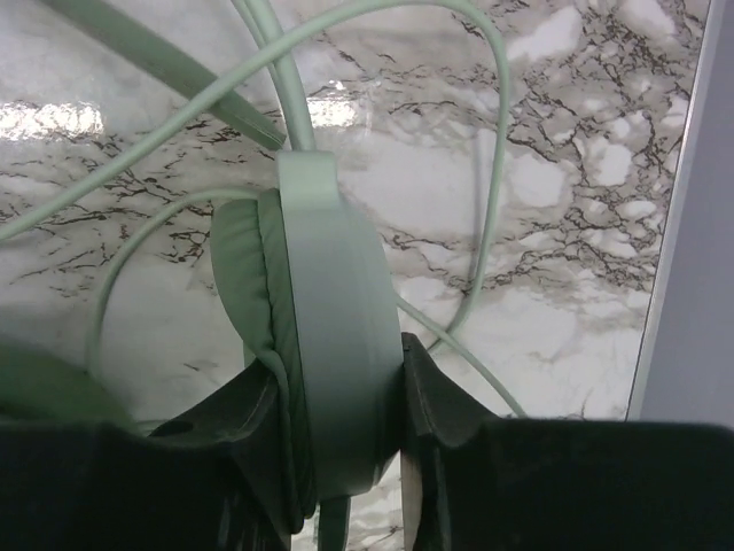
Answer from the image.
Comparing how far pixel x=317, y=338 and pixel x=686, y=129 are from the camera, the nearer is pixel x=317, y=338.
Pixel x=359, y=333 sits 0.108 m from the camera.
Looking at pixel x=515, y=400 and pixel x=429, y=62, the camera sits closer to pixel x=429, y=62.
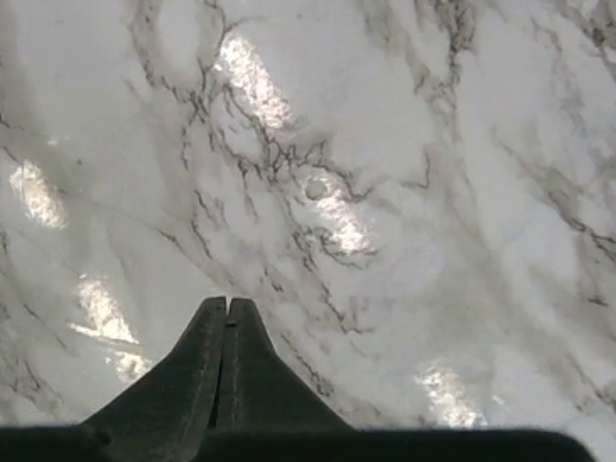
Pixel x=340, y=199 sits 0.284 m from the camera.
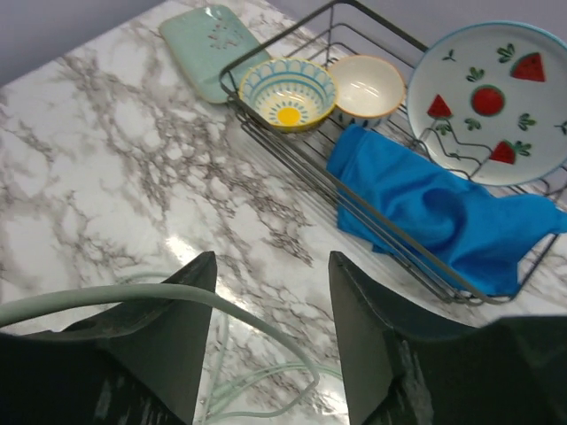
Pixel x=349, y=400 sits 0.107 m from the camera.
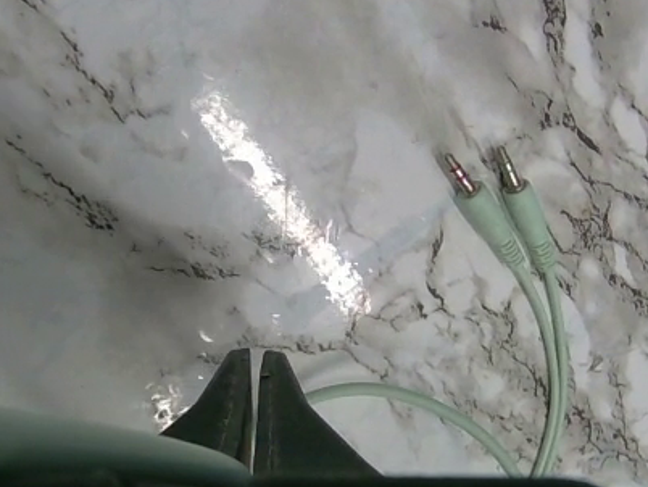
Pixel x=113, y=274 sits 0.160 m from the camera.
